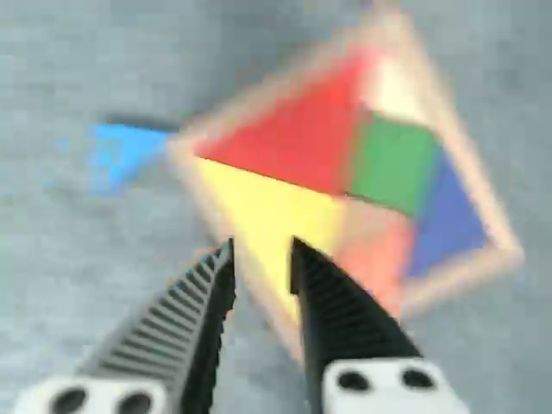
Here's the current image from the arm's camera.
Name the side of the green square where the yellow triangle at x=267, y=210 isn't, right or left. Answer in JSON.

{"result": "right"}

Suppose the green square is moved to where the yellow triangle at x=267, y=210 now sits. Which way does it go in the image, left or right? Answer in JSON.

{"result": "left"}

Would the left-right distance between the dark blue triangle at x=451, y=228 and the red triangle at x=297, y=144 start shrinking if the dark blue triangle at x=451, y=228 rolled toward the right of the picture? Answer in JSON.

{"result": "no"}

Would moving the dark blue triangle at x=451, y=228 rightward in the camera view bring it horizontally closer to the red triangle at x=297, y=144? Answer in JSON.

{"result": "no"}

